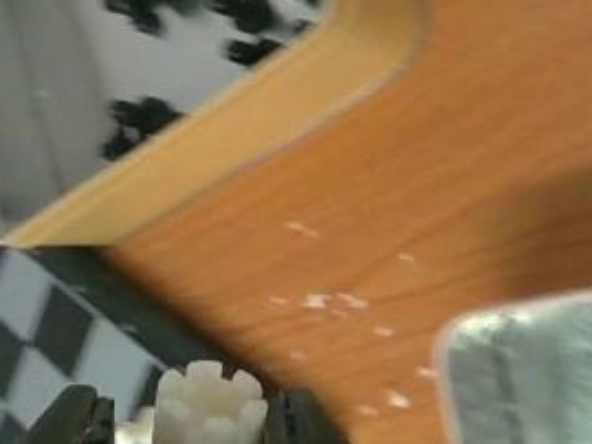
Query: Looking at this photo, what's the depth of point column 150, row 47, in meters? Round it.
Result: 0.36 meters.
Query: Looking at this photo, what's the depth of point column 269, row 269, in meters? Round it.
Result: 0.32 meters.
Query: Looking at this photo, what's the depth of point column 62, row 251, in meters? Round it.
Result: 0.36 meters.
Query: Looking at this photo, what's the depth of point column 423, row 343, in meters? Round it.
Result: 0.29 meters.
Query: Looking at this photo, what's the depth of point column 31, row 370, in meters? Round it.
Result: 0.37 meters.
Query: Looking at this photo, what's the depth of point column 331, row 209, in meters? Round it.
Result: 0.31 meters.
